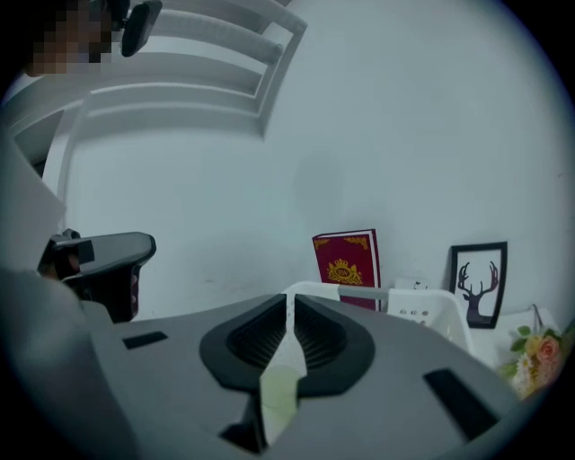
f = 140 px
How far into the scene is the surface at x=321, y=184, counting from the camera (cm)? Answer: Roughly 46.3 centimeters
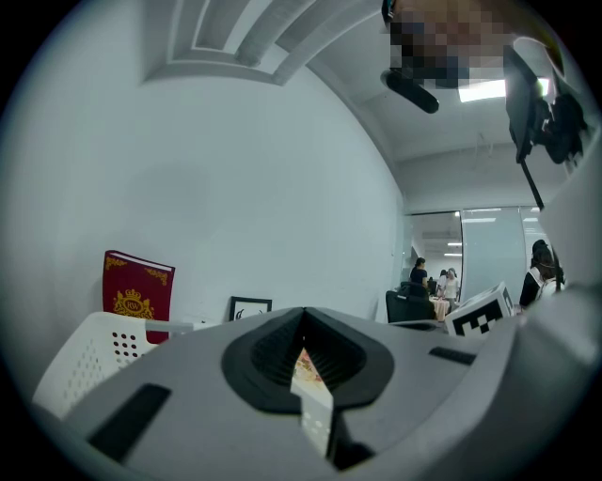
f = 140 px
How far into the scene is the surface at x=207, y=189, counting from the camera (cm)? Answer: Roughly 38.7 centimeters
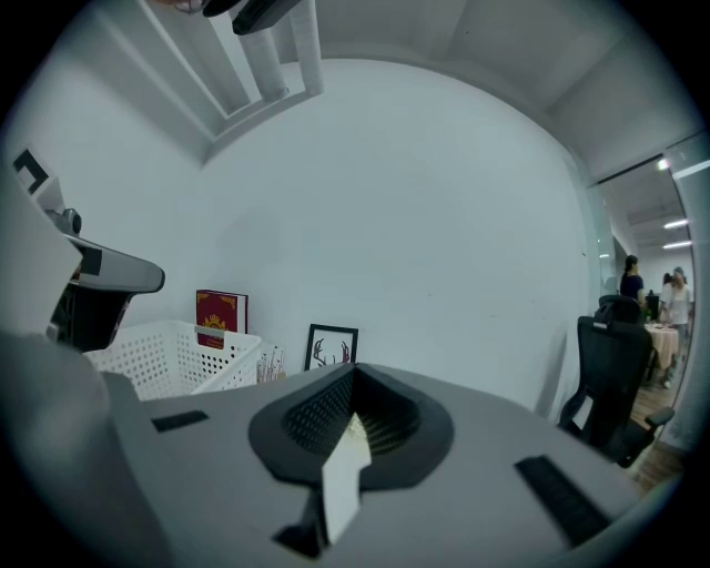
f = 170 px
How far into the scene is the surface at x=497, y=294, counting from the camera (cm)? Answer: Roughly 53.6 centimeters
